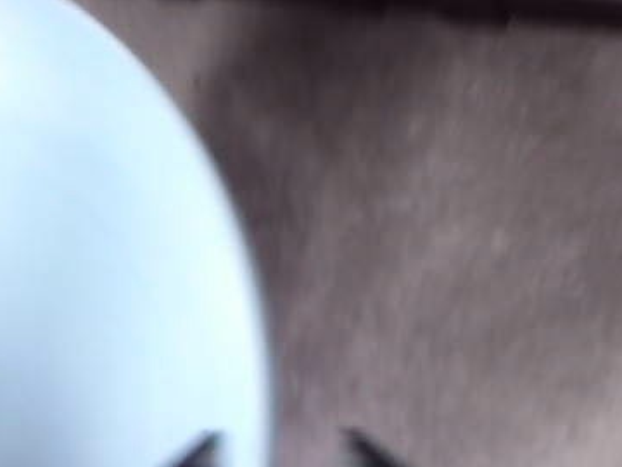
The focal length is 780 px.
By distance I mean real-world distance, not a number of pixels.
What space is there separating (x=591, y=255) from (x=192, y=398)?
151 millimetres

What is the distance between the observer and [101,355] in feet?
0.630

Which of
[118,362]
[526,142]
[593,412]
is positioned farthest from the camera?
[526,142]

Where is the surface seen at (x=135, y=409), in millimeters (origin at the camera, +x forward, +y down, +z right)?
(187, 43, -43)

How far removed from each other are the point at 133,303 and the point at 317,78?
16.5cm

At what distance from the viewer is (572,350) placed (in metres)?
0.264

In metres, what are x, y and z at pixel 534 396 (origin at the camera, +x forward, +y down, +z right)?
(0.268, 0.056, 0.077)

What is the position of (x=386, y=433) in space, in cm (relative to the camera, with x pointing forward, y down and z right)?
(29.2, 7.6, 2.9)

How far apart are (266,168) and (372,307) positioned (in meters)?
0.077

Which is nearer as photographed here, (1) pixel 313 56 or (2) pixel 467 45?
(2) pixel 467 45

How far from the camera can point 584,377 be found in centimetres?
26.1

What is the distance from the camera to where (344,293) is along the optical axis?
30.8 centimetres

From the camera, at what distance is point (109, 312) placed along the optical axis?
0.632 ft

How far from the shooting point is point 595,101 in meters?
0.272

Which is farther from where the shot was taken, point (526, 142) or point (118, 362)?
point (526, 142)

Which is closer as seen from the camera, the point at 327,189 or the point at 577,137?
the point at 577,137

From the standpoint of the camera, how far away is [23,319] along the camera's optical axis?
0.666 ft

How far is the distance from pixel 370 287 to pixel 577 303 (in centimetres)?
7.7

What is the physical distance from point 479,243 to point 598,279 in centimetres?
4.2

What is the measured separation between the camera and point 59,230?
0.659 ft

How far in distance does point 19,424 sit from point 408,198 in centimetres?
16.4

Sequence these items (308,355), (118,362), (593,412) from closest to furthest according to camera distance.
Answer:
(118,362)
(593,412)
(308,355)

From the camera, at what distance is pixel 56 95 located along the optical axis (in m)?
0.208
